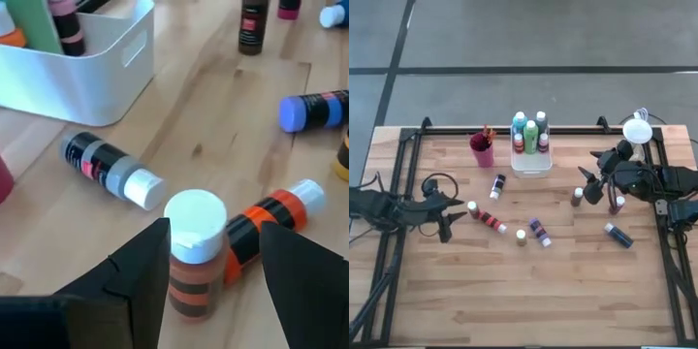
**I want to know the distance between the gripper fingertips and the red-and-black bottle seen at 245,238.**
9.7 centimetres.

**I want to know the distance between the gripper fingertips and the white cap seen at 192,254.**
3.0 centimetres.

